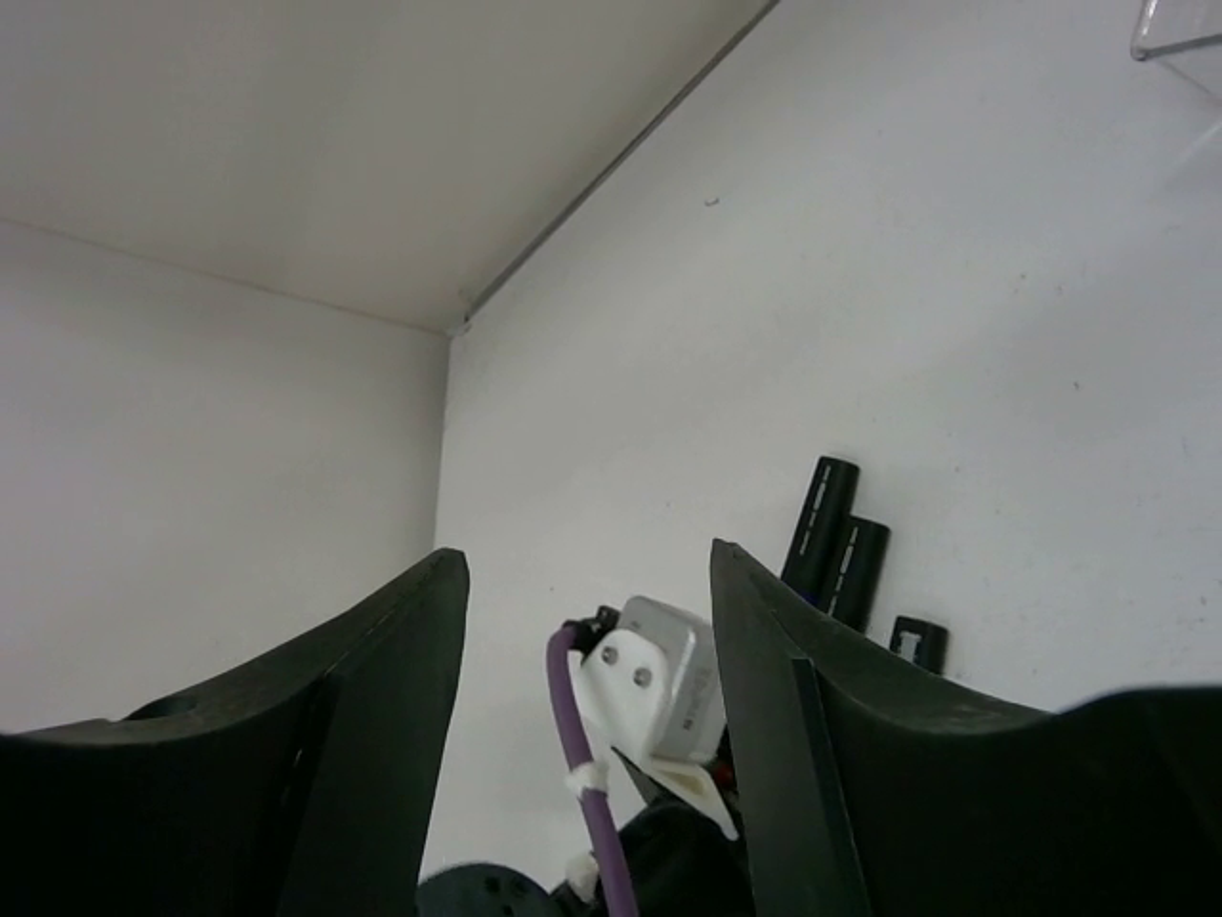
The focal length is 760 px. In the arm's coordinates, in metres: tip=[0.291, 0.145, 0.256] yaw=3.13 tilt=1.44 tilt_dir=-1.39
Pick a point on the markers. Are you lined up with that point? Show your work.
Markers: at (825, 526)
Going straight down, the gripper lands at: (1159, 673)
Error right in the image ≈ -0.122 m
Error up in the image ≈ 0.094 m
Image right, in the arm's axes = (cos(yaw), sin(yaw)) = (cos(3.13), sin(3.13)) = (-1.000, 0.012)
Image up, in the arm's axes = (-sin(yaw), cos(yaw)) = (-0.012, -1.000)
Move = error right × image right + error up × image up = -0.122 × (-1.000, 0.012) + 0.094 × (-0.012, -1.000) = (0.121, -0.095) m
New position = tip + move = (0.291, 0.145) + (0.121, -0.095) = (0.412, 0.050) m
Length of the move = √(0.121² + (-0.095)²) = 0.154 m
Lined up (within 0.02 m)? 0.154 ≥ 0.02, so no
